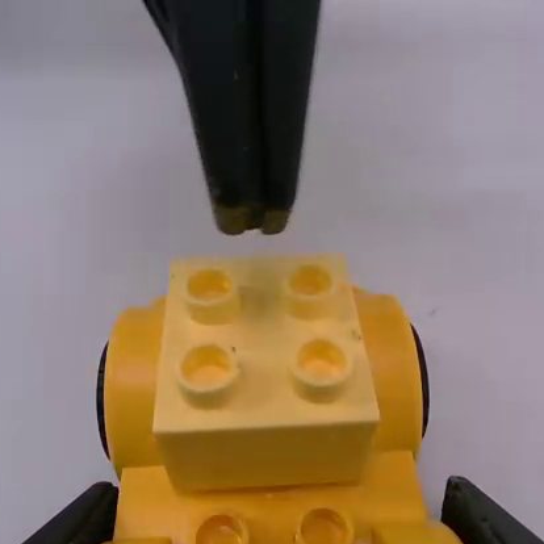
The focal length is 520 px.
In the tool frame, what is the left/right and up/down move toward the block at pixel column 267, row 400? 0.2 centimetres to the left and 3.1 centimetres up, then it's aligned.
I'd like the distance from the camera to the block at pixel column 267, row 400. That's 7.2 centimetres.
